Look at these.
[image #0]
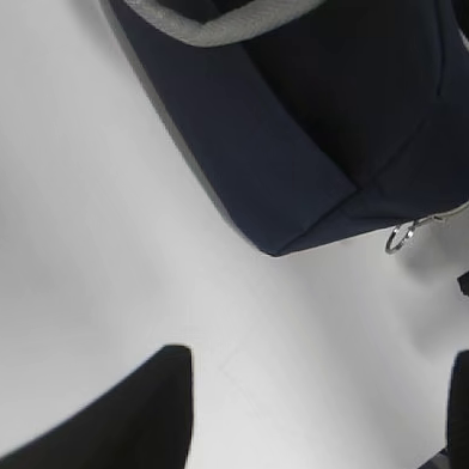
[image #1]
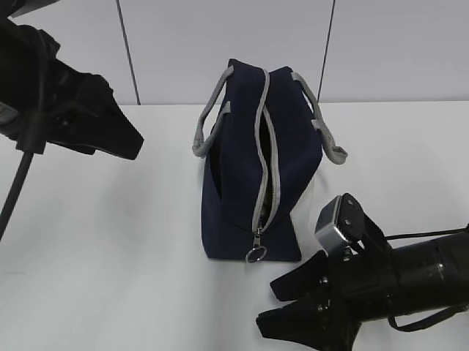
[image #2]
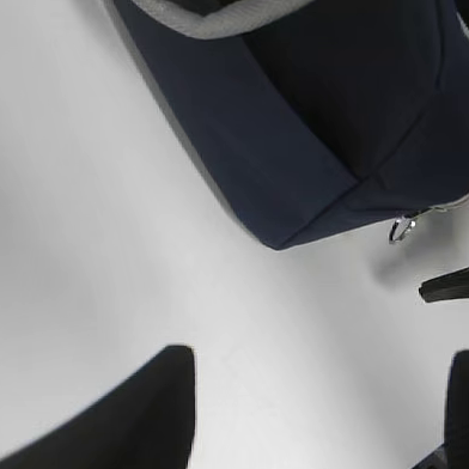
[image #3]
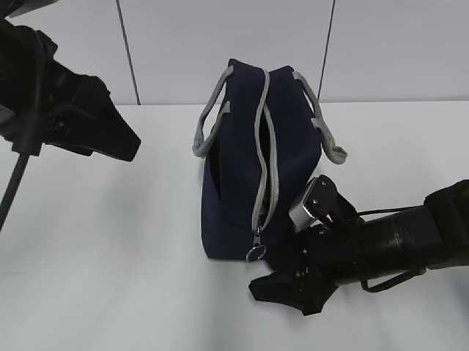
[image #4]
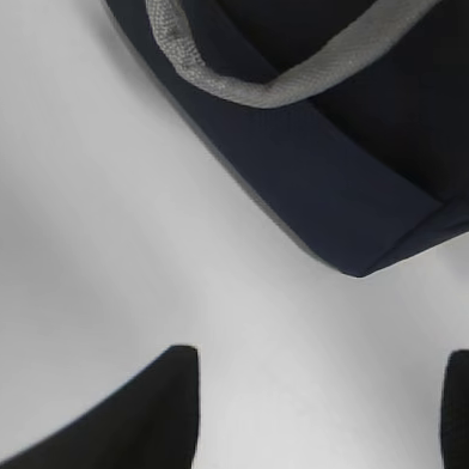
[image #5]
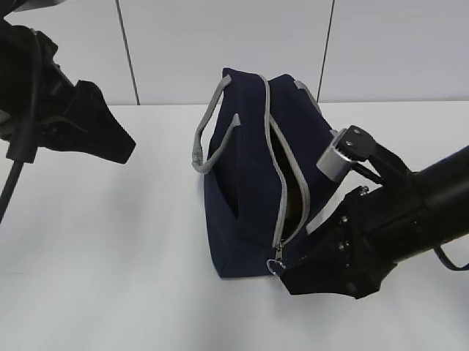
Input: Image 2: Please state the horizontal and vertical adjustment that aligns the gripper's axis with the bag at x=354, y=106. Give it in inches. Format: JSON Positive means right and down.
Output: {"right_in": 0.4, "down_in": -2.0}
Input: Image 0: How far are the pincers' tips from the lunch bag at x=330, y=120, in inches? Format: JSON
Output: {"result_in": 6.0}
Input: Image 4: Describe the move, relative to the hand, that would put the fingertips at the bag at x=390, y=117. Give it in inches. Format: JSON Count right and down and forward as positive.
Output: {"right_in": 0.9, "down_in": -1.9, "forward_in": 4.7}
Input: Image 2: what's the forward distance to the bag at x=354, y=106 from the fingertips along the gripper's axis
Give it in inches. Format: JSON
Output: {"result_in": 5.2}
